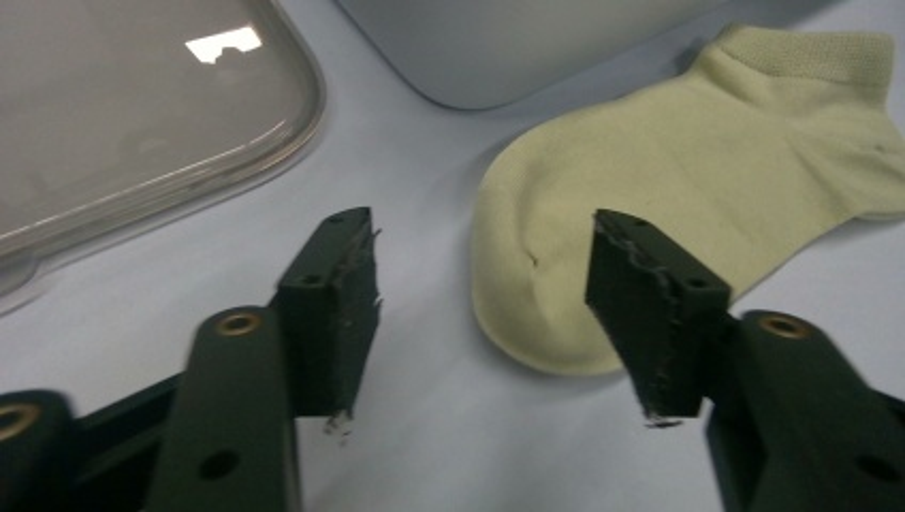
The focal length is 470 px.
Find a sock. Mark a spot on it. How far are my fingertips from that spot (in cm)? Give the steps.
Where the fingertips would meet: pixel (492, 287), depth ≈ 11.4 cm
Sock: pixel (745, 154), depth ≈ 17.4 cm
Ahead = object depth - fingertip depth = 17.4 - 11.4 = 6.0 cm
Right of the fingertips ≈ 10.1 cm
Down from the fingertips ≈ -4.6 cm
Distance = sqrt(ahead^2 + right^2 + down^2) = sqrt(6.0^2 + 10.1^2 + (-4.6)^2) = 12.6 cm
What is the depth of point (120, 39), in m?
0.165
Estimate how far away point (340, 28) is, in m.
0.184
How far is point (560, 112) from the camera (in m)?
0.176
